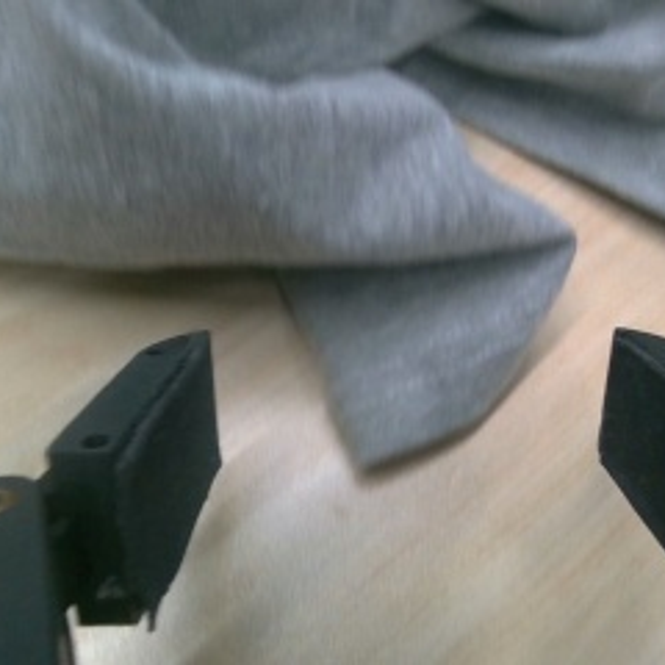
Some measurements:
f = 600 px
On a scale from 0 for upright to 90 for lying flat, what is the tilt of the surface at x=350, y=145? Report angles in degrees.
36 deg
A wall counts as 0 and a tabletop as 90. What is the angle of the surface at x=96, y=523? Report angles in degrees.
48 deg
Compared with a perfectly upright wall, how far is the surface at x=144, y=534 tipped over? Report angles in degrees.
10 deg
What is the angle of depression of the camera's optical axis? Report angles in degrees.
59 deg
